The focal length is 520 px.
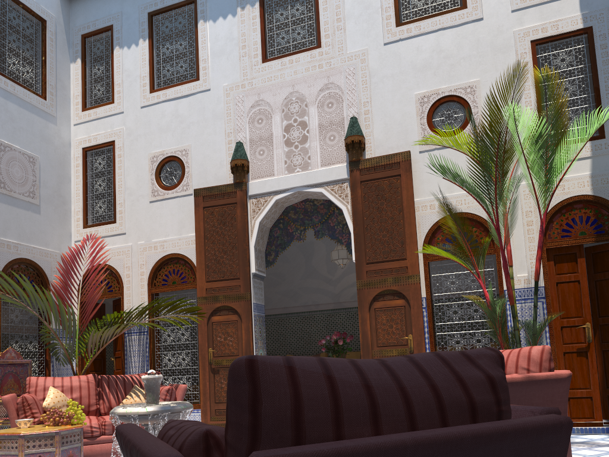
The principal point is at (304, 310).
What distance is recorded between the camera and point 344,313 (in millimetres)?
7264

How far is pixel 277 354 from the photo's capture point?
7.56 m

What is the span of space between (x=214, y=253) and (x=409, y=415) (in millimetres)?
4644

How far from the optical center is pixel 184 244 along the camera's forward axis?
5.53 metres

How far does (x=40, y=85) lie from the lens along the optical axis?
5.85 metres

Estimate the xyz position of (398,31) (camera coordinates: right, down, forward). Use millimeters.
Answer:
(880, -2620, 4895)

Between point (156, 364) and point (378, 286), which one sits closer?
point (378, 286)

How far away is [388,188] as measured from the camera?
475cm

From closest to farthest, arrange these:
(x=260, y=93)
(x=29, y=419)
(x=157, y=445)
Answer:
(x=157, y=445) → (x=29, y=419) → (x=260, y=93)

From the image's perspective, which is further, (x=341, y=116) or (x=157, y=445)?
(x=341, y=116)

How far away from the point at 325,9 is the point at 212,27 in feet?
4.22

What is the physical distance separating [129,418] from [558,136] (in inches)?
133

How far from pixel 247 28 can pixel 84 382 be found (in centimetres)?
392

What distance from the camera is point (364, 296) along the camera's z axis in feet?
15.6

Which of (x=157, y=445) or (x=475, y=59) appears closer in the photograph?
(x=157, y=445)

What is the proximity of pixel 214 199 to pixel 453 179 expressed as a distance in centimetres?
264

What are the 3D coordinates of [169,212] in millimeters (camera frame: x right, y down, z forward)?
(-1463, -1060, 5631)

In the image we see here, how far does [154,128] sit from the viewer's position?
579 centimetres

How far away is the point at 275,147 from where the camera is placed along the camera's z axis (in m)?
5.25

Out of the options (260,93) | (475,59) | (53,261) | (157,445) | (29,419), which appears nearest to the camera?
(157,445)

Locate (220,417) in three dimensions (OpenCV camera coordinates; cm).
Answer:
(-82, 105, 513)

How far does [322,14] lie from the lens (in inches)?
204

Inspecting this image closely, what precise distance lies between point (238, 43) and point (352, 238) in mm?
2499
